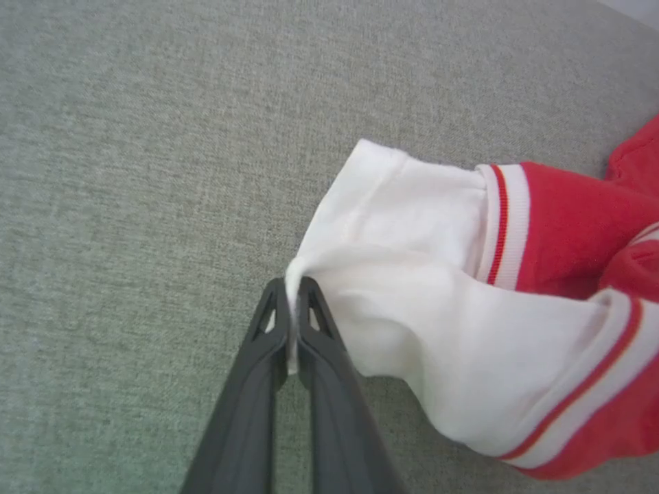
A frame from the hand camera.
The surface at x=503, y=26 or the surface at x=1, y=304, which one's closer? Answer: The surface at x=1, y=304
The surface at x=170, y=366 — depth? No need to be exact. Write numbers in words. Answer: Ten centimetres
Which lies at the greater depth: the surface at x=352, y=335 or the surface at x=221, y=114? Answer: The surface at x=221, y=114
What is the direct line distance between the surface at x=221, y=114 and the surface at x=1, y=304? No need to be exact. Write numbers in words. Answer: Ten centimetres
Checking: how far is the surface at x=654, y=31 from my camera right now? No need to be exact. Write numbers in words. Answer: Thirty centimetres
Give the depth of the surface at x=117, y=379 relative to the camera. No need to be exact. Write numbers in words. Answer: Ten centimetres
